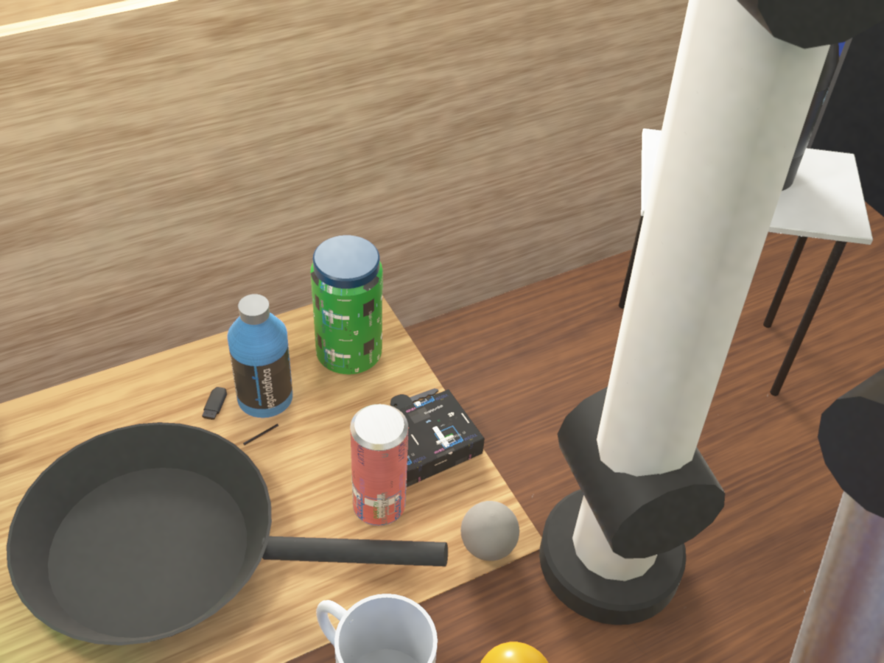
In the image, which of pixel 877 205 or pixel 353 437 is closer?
pixel 353 437

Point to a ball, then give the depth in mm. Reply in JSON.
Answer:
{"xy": [490, 530], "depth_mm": 960}

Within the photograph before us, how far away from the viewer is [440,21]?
4.293 ft

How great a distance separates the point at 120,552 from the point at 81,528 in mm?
50

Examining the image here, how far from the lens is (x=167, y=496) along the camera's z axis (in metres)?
1.03

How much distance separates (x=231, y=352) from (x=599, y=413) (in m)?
0.39

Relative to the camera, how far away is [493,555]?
967 mm

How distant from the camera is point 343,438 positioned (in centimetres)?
109.0

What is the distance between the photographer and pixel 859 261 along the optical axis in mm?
1323

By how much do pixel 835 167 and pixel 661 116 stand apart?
0.63m

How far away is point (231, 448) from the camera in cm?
102.3

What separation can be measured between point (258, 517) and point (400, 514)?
139 mm

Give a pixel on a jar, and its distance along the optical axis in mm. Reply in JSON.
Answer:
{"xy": [347, 304], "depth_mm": 1062}

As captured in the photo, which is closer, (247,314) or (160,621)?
(160,621)

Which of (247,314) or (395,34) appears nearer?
(247,314)

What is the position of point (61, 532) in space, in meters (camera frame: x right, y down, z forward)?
(-0.368, 0.194, 0.993)

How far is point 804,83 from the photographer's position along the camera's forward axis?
0.56m

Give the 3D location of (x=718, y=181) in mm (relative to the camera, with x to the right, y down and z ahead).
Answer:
(163, -88, 605)

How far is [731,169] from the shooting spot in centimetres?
59.7
